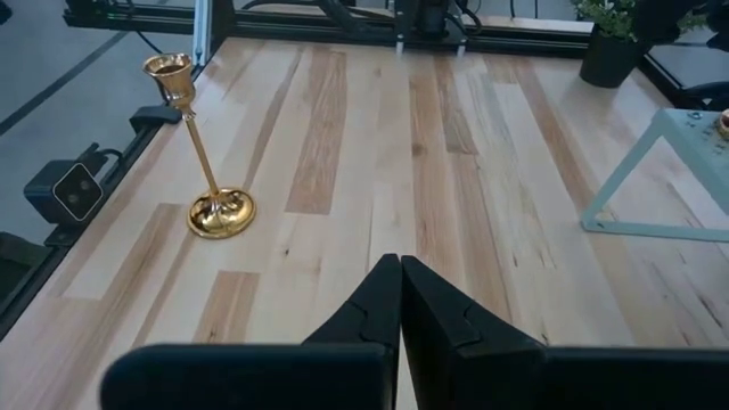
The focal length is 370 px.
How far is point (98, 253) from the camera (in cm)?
32.8
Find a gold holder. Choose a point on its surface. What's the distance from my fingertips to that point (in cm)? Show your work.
Where the fingertips would meet: pixel (400, 269), depth ~ 10.9 cm
Gold holder: pixel (221, 214), depth ~ 35.3 cm
Ahead = object depth - fingertip depth = 35.3 - 10.9 = 24.4 cm
Right of the fingertips ~ -14.7 cm
Down from the fingertips ~ -1.1 cm
Total distance = sqrt(ahead**2 + right**2 + down**2) = sqrt(24.4**2 + (-14.7)**2 + (-1.1)**2) = 28.5 cm
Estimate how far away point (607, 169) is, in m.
0.436
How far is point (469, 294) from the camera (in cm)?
31.6
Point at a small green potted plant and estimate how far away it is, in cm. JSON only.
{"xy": [616, 50], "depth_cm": 51.8}
